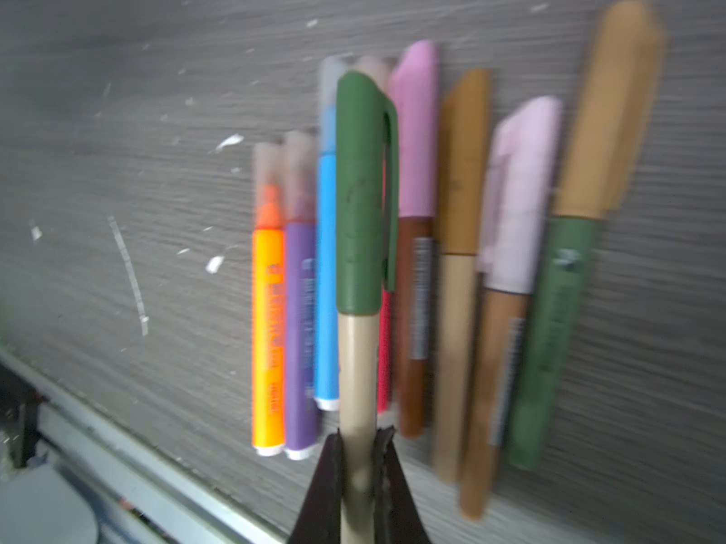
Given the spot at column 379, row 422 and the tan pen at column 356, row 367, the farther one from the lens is the spot at column 379, row 422.
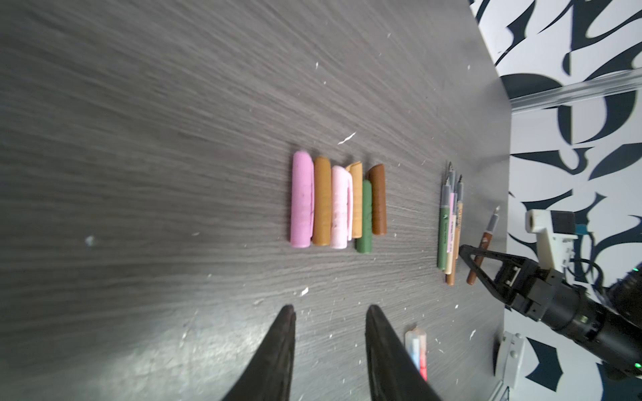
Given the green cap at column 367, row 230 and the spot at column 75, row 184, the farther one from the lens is the green cap at column 367, row 230.
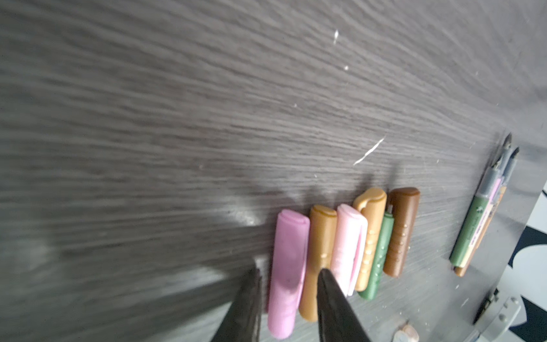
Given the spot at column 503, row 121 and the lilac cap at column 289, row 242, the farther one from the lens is the spot at column 503, row 121.
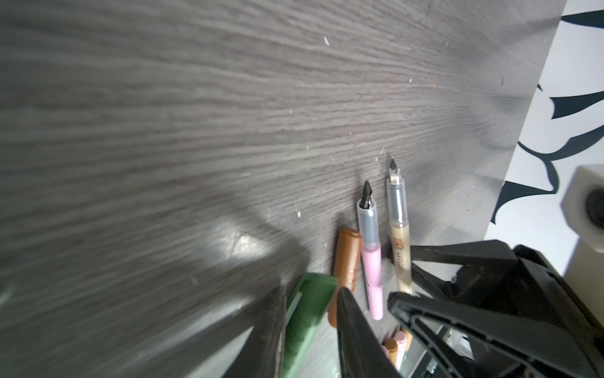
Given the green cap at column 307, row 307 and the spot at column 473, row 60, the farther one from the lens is the spot at column 473, row 60.
